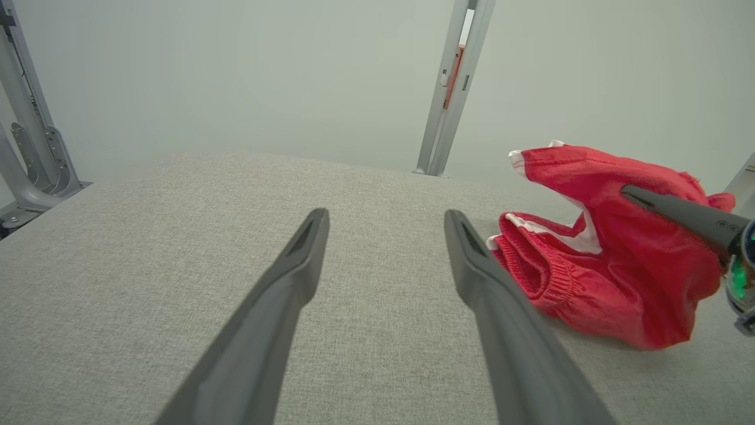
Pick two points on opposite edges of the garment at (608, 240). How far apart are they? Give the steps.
True size ≈ 14.0 cm
Edges: (585, 332), (629, 159)
Apparent size = sqrt((629 - 585)^2 + (332 - 159)^2) = 179 px
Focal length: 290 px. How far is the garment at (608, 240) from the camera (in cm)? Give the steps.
Depth = focal length * true size / apparent size = 290 * 14.0 / 179 = 22.7 cm
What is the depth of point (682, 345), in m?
0.244
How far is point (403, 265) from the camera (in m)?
0.276
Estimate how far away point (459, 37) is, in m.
0.649
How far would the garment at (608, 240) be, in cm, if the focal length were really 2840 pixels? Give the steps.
Depth = focal length * true size / apparent size = 2840 * 14.0 / 179 = 222.1 cm
